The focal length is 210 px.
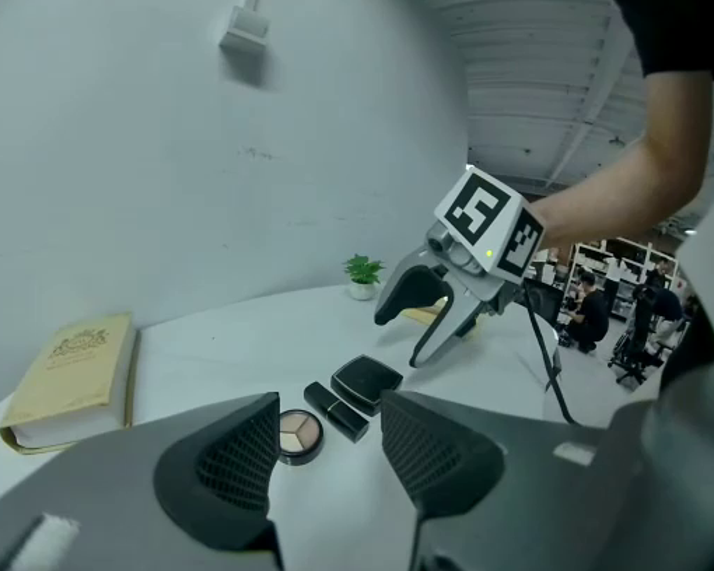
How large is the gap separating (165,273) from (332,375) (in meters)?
0.340

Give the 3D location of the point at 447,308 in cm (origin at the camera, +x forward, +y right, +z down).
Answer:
(20.1, 8.9, 2.2)

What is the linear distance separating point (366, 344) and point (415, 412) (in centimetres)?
26.0

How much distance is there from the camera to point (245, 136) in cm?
33.5

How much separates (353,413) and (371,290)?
0.321 meters

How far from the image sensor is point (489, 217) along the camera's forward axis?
0.156 metres

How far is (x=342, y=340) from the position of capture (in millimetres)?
328

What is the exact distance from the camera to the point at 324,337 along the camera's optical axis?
0.329 meters

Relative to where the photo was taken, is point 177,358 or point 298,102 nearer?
point 177,358

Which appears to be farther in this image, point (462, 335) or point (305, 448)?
point (462, 335)

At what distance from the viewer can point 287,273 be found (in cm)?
50.8

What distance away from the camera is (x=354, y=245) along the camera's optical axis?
27.20 inches

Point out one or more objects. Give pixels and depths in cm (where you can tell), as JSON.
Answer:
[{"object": "round eyeshadow compact", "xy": [300, 433], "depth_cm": 15.2}, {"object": "square black compact", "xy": [367, 381], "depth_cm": 22.2}, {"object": "tan book", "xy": [70, 381]}, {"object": "small green plant", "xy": [361, 276], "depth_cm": 46.6}, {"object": "black lipstick tube", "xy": [336, 409], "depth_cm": 18.2}]

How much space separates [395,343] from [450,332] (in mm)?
153

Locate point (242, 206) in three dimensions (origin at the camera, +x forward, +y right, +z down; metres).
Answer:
(0.376, -0.226, -0.163)

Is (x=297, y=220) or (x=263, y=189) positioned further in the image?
(x=297, y=220)

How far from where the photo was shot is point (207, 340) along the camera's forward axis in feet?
0.905

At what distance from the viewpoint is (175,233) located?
28.8cm
